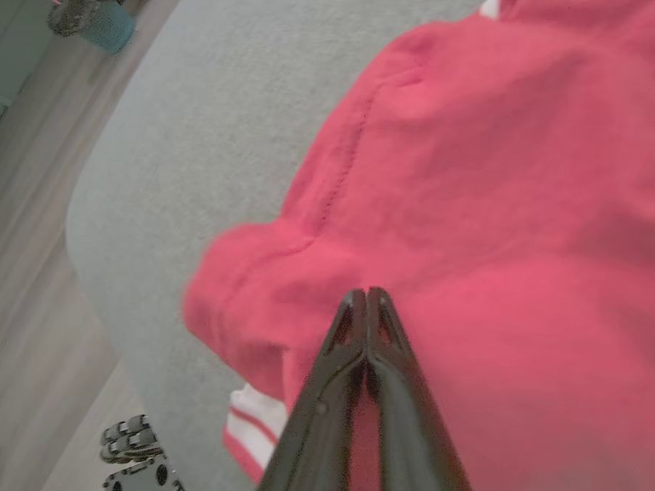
1. Can you tell me whether the surface at (x=192, y=358) or the surface at (x=215, y=132) is closer to the camera?
It's the surface at (x=192, y=358).
2. What is the distance between the camera and the surface at (x=237, y=43)?
Its depth is about 29.8 cm.
3. Give the depth of the surface at (x=245, y=212) relative to the camera.
Close to 21.3 cm.
4. Straight-line distance, the surface at (x=158, y=248) to the surface at (x=161, y=400)?
Roughly 10.4 cm.
